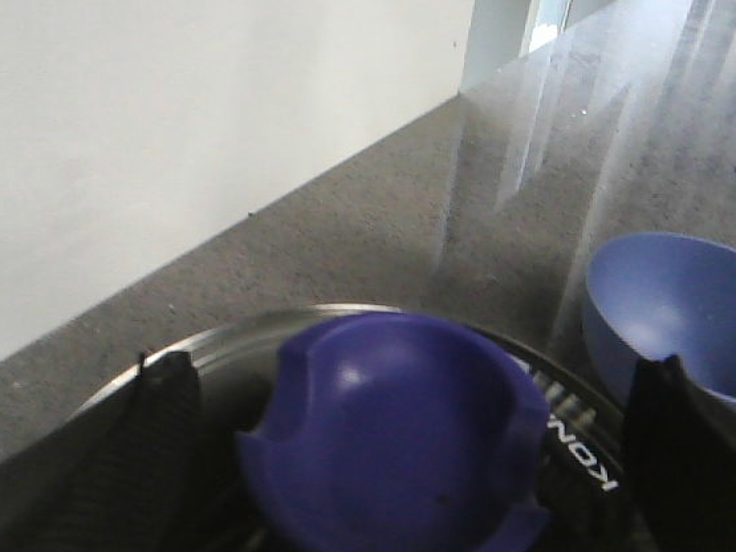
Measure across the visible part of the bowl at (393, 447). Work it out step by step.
Actual size ≈ 5.8 cm
Edges: (238, 437), (541, 437)
Size in pixels = 541 - 238 = 303 px
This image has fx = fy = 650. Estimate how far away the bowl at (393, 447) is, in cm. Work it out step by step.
Depth = focal length × actual size / size in pixels = 650 × 5.8 / 303 = 12.4 cm
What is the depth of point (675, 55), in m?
0.985
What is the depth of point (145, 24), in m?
0.356
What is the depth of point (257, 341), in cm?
19.7
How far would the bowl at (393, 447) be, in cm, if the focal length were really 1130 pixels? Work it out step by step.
Depth = focal length × actual size / size in pixels = 1130 × 5.8 / 303 = 21.6 cm
